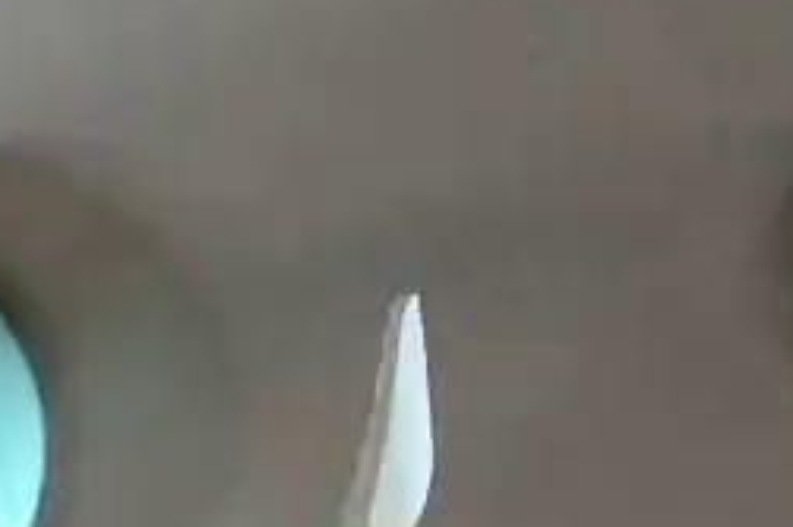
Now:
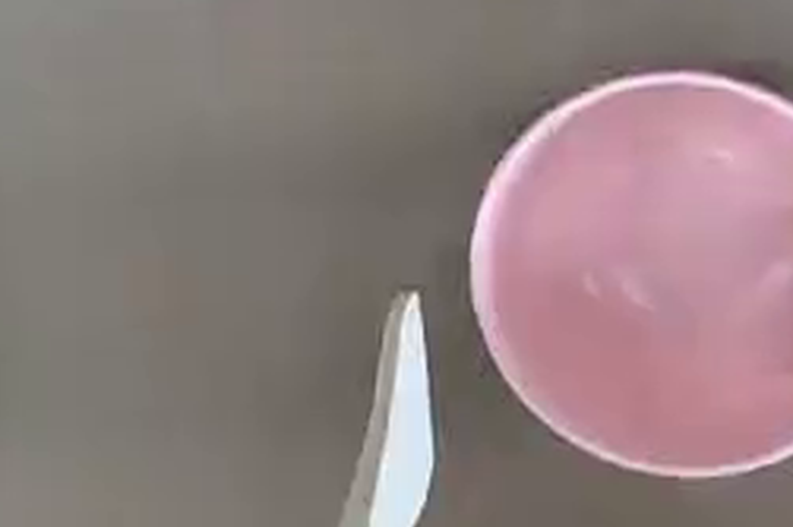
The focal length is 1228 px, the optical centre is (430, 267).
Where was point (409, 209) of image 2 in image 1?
[714, 217]
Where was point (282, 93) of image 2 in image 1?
[576, 113]
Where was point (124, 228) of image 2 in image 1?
[404, 259]
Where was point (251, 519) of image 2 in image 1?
out of view
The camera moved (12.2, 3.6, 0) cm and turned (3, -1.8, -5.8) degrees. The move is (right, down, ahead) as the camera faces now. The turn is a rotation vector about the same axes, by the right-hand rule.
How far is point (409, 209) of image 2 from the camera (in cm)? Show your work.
Same point in image 1: (714, 217)
Lens distortion: small
With the camera's turn undone = (714, 217) rotated by (-3, 1.8, 5.8) degrees = (755, 312)
Parallax in x = 755 - 409 = 346 px
Pixels from centre = 755 - 430 = 325 px
Depth = (focal length · move right - pixels from centre · move ahead) / parallax = (1228 · 12.2 - 325 · 0) / 346 = (14981.6 - 0) / 346 = 14981.6 / 346 = 43.3 cm
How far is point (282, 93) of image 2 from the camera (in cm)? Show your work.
Same point in image 1: (576, 113)
Lens distortion: small
With the camera's turn undone = (576, 113) rotated by (-3, 1.8, 5.8) degrees = (626, 195)
Parallax in x = 626 - 282 = 344 px
Pixels from centre = 626 - 430 = 196 px
Depth = (focal length · move right - pixels from centre · move ahead) / parallax = (1228 · 12.2 - 196 · 0) / 344 = (14981.6 - 0) / 344 = 14981.6 / 344 = 43.6 cm
